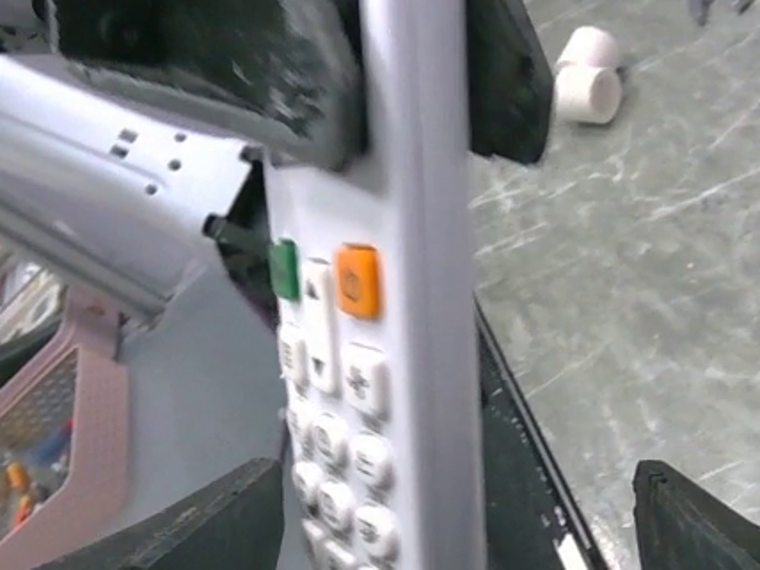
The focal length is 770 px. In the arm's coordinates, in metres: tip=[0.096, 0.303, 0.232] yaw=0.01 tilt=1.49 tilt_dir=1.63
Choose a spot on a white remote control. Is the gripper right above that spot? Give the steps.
White remote control: at (373, 254)
Spot straight below the gripper: (454, 473)
Error right in the picture ≈ 0.025 m (as if seen from straight overhead; perspective puts the point's pixel left of the landing spot)
Error up in the picture ≈ 0.004 m
Picture right, in the arm's axes = (cos(yaw), sin(yaw)) = (cos(0.01), sin(0.01)) = (1.000, 0.010)
Picture up, in the arm's axes = (-sin(yaw), cos(yaw)) = (-0.010, 1.000)
Move = error right · picture right + error up · picture up = 0.025 · (1.000, 0.010) + 0.004 · (-0.010, 1.000) = (0.025, 0.004) m
Goal = tip + move = (0.096, 0.303) + (0.025, 0.004) = (0.121, 0.307) m
Length of the move = √(0.025² + 0.004²) = 0.025 m
Lined up (within 0.02 m)? 0.025 ≥ 0.02, so no
